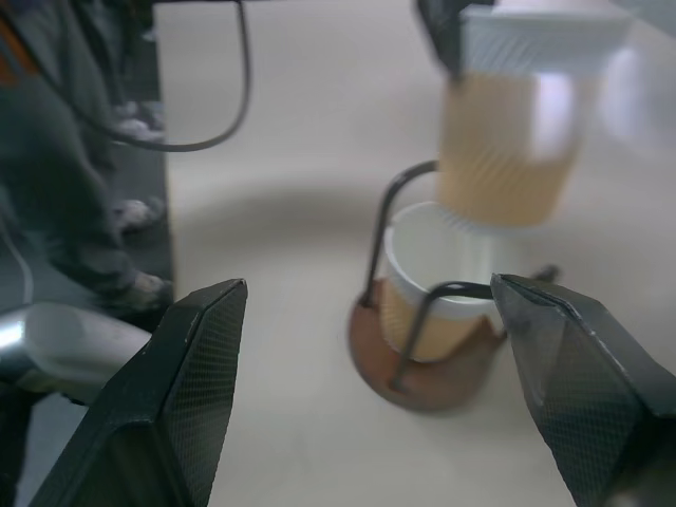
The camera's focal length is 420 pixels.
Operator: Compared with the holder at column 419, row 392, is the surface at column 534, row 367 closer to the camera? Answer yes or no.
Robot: yes
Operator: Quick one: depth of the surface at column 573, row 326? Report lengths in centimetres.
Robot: 7.0 centimetres
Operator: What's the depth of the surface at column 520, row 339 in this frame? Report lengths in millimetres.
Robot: 88 millimetres
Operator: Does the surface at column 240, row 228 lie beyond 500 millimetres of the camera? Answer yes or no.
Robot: no
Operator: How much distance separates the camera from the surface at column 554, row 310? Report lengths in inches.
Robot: 3.0 inches
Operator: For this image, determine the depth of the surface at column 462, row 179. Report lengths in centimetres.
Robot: 18.6 centimetres
